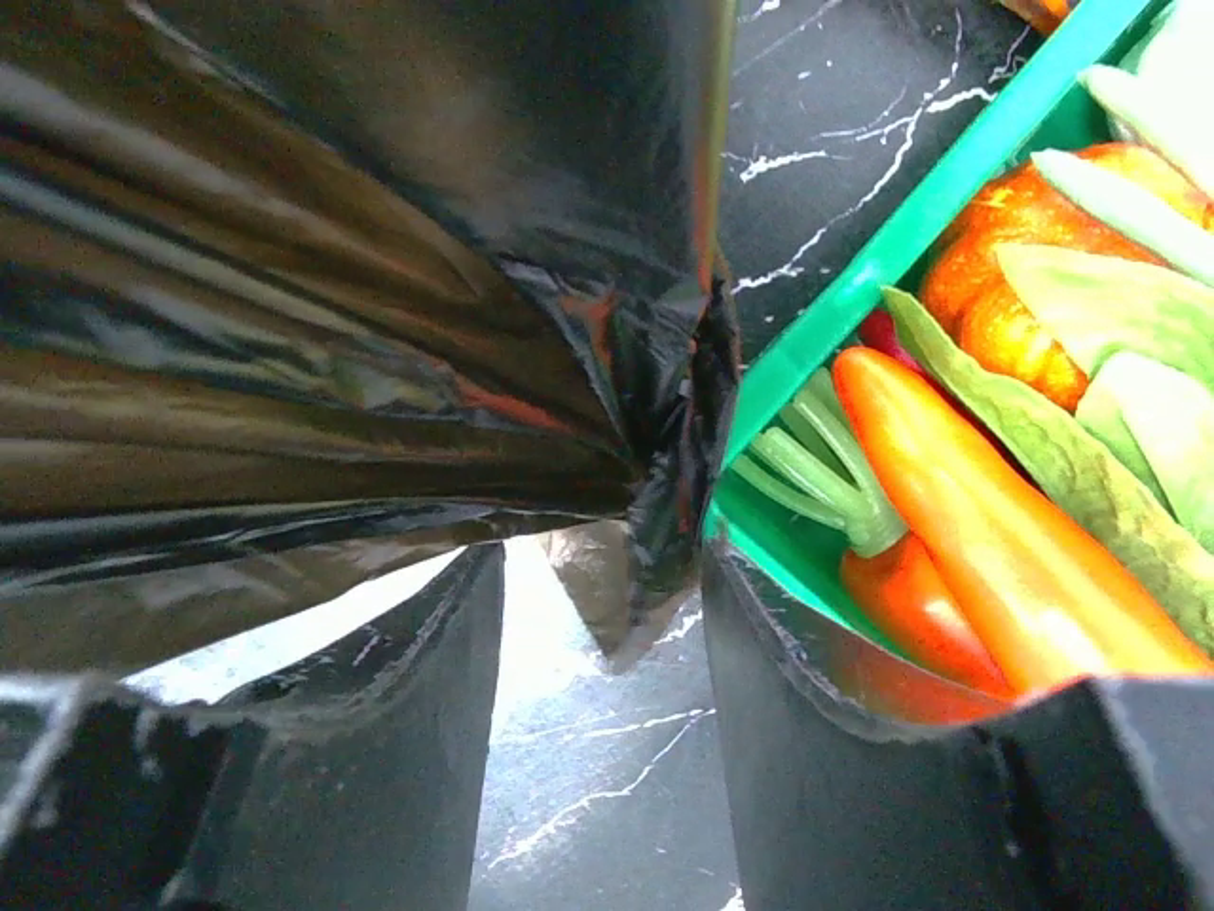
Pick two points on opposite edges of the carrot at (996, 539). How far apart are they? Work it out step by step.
Real size ≈ 3.1 cm
Opposite edges: (947, 585), (1044, 497)
Size in pixels = √((1044 − 947)² + (585 − 497)²) = 131 px
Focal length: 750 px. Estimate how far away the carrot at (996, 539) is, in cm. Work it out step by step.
Distance = focal length × real size / size in pixels = 750 × 3.1 / 131 = 17.7 cm
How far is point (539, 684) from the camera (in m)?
0.254
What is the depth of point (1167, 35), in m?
0.187
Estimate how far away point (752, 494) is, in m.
0.220
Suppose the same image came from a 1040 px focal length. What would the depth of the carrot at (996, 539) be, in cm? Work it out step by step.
Distance = focal length × real size / size in pixels = 1040 × 3.1 / 131 = 24.6 cm
